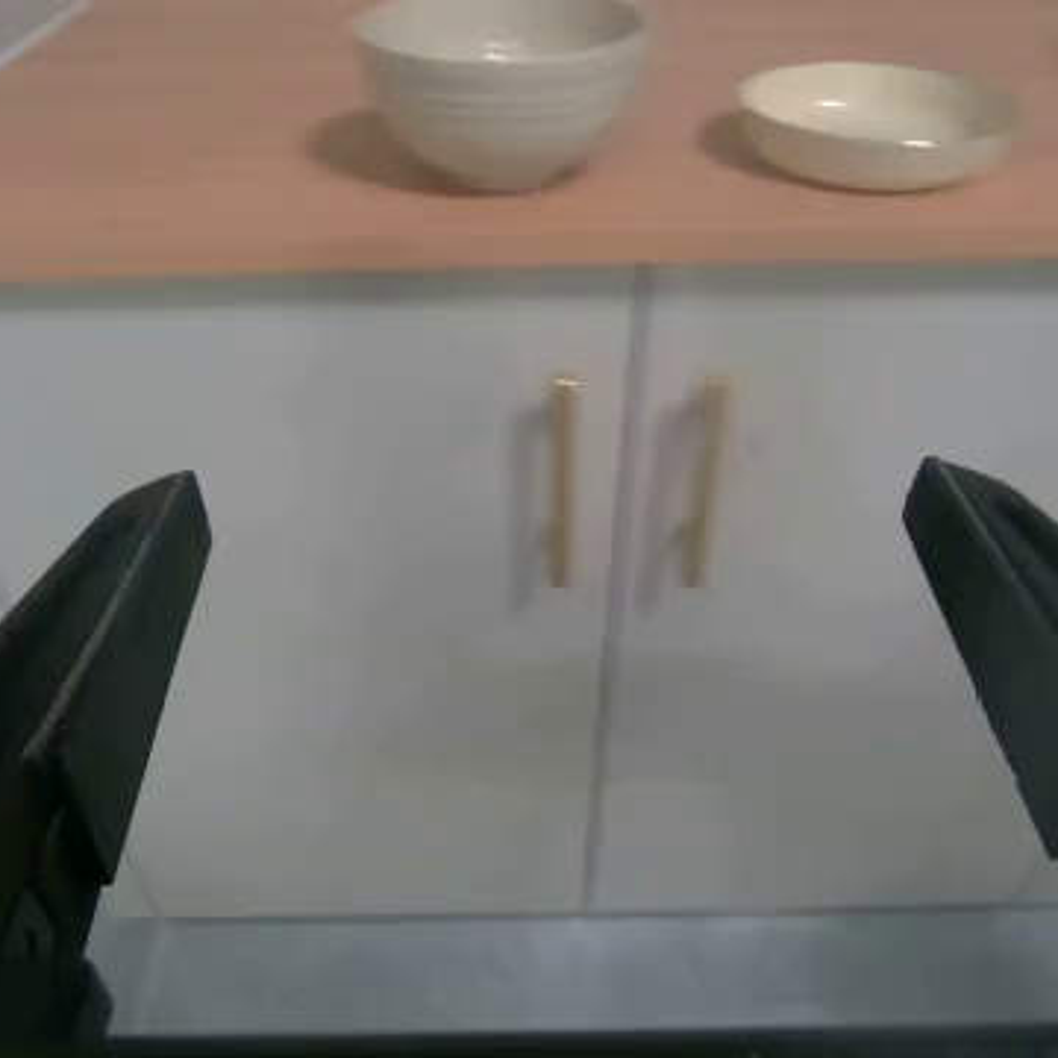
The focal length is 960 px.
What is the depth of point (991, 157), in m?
0.452
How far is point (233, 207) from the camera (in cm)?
43.9
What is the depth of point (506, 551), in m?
0.555
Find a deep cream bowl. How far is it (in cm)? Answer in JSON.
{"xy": [501, 80], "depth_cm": 39.1}
